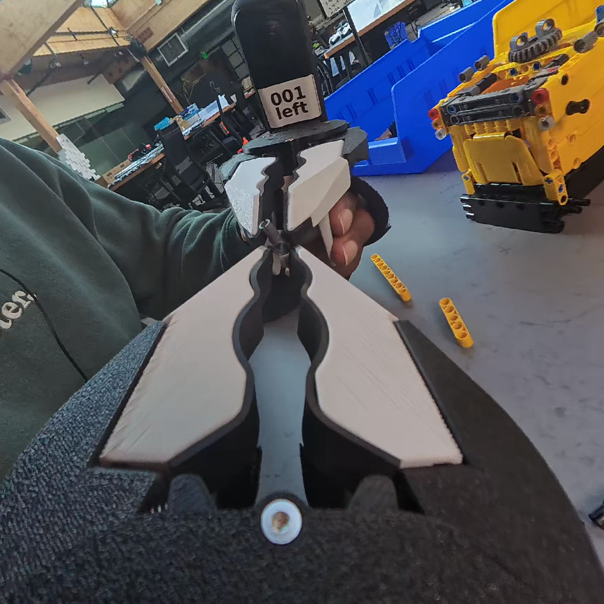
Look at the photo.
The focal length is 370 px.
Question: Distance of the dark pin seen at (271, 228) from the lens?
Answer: 5.6 inches.

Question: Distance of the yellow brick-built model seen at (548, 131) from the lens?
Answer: 8.5 inches.

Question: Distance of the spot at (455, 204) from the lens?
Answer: 13.4 inches.

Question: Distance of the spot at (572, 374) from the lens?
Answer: 7.0 inches.

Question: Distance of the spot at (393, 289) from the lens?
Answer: 11.2 inches.

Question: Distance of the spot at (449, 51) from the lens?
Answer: 15.0 inches.

